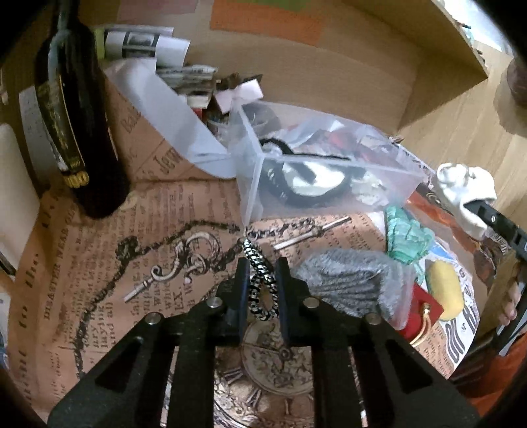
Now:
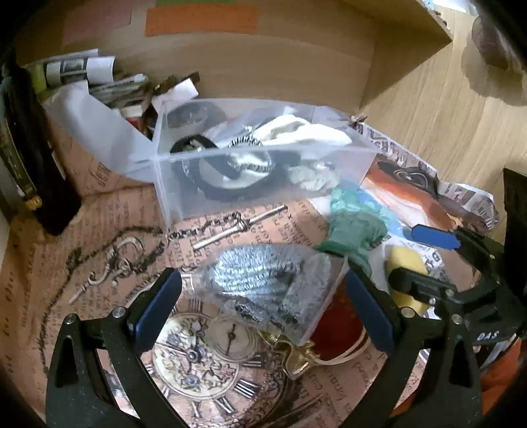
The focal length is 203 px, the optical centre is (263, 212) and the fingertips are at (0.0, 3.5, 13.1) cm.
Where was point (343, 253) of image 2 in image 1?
[407, 262]
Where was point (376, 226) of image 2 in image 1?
[424, 242]
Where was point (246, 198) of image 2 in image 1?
[318, 205]
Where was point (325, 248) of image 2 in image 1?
[395, 256]
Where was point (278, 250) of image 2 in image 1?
[368, 255]
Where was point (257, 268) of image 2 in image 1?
[353, 269]
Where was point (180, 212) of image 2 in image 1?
[261, 212]
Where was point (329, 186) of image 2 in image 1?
[380, 203]
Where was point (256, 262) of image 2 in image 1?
[351, 264]
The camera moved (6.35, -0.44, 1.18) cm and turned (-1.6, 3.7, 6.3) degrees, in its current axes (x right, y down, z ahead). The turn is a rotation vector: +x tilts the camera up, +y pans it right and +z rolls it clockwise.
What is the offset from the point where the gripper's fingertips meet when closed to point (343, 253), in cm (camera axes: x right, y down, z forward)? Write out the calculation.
In image 1: (407, 262)
Lens distortion: too large to triangulate
Depth ≈ 14.3 cm
Right of the camera ≈ 6.1 cm
Down from the camera ≈ 3.1 cm
From the fingertips = (right, down, depth) - fingertips = (6.1, 3.1, 14.3) - (0.0, 3.5, 13.1) = (6.1, -0.4, 1.2) cm
Would the fingertips close on that exact spot? no
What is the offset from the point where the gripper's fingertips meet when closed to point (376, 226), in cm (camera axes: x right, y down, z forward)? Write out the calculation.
In image 1: (424, 242)
Lens distortion: too large to triangulate
Depth ≈ 17.8 cm
Right of the camera ≈ 11.2 cm
Down from the camera ≈ 1.4 cm
From the fingertips = (right, down, depth) - fingertips = (11.2, 1.4, 17.8) - (0.0, 3.5, 13.1) = (11.2, -2.1, 4.7) cm
Would the fingertips close on that exact spot? no
